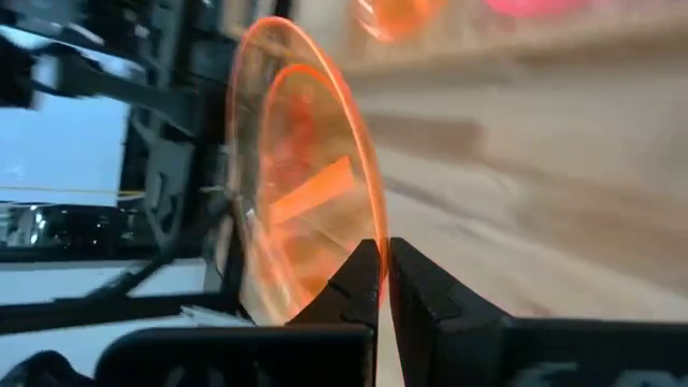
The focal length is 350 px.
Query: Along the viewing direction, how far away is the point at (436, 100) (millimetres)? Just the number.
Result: 357
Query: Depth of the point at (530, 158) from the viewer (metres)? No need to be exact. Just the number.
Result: 0.28
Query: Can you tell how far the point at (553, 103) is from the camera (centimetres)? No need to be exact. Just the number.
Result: 27
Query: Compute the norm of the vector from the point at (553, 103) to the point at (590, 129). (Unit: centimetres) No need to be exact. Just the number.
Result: 4
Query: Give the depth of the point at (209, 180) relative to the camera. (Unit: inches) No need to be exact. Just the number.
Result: 38
